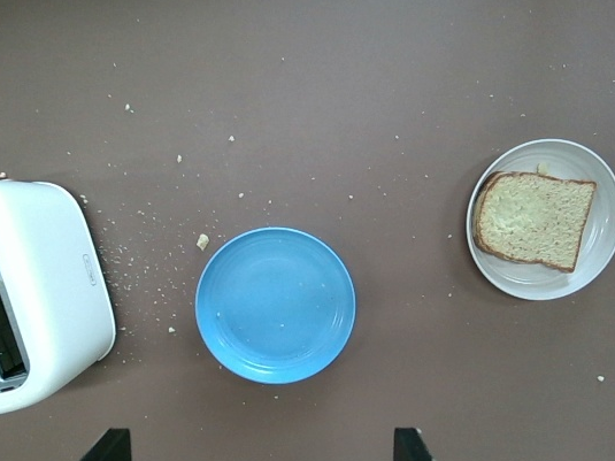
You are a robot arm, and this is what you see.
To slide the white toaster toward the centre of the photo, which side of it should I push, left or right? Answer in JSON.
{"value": "left"}
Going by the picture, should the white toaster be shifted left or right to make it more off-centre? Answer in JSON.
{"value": "left"}
